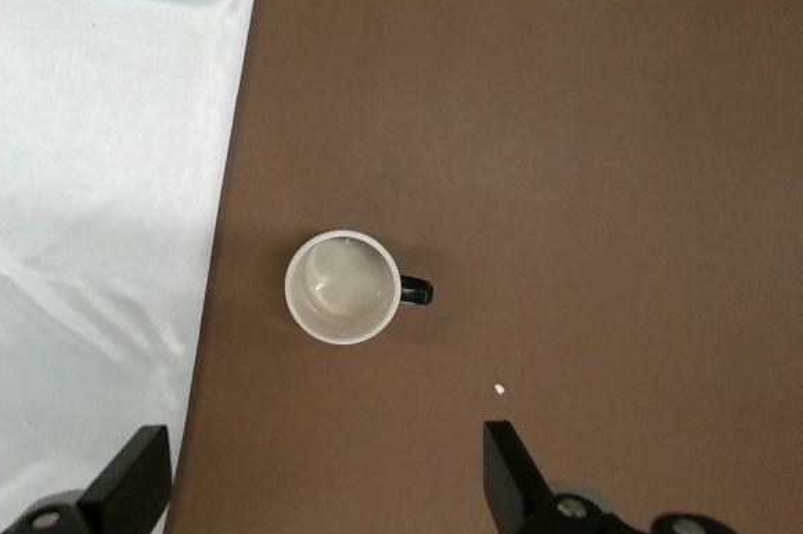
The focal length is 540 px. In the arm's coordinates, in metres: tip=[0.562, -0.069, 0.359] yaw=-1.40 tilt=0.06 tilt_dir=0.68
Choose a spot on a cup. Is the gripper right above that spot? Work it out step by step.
Cup: at (346, 285)
Where the gripper would land: (360, 275)
Gap right in the picture ≈ -0.013 m
Gap up in the picture ≈ -0.010 m
Picture right, in the arm's axes = (cos(yaw), sin(yaw)) = (cos(-1.40), sin(-1.40)) = (0.170, -0.985)
Picture up, in the arm's axes = (-sin(yaw), cos(yaw)) = (0.985, 0.170)
Move = gap right × picture right + gap up × picture up = -0.013 × (0.170, -0.985) + (-0.010) × (0.985, 0.170) = (-0.012, 0.011) m
Goal = tip + move = (0.562, -0.069) + (-0.012, 0.011) = (0.550, -0.058) m
Distance to move = √((-0.012)² + 0.011²) = 0.016 m
Lined up (within 0.02 m)? 0.016 < 0.02, so yes
